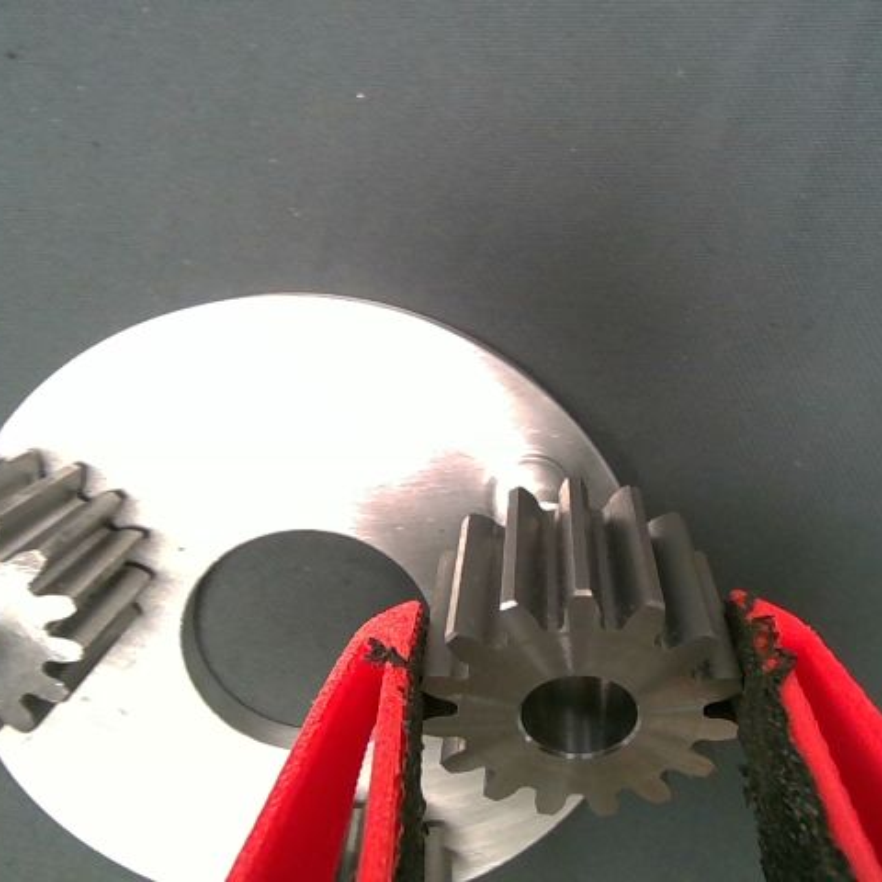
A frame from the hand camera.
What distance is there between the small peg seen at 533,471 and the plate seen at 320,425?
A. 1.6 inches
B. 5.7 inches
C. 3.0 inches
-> A. 1.6 inches
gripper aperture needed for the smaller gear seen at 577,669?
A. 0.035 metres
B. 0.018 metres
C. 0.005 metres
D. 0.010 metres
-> A. 0.035 metres
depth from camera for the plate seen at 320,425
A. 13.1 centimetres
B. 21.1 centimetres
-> A. 13.1 centimetres
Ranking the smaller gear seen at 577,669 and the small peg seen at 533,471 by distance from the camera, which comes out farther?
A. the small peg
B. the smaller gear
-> A. the small peg
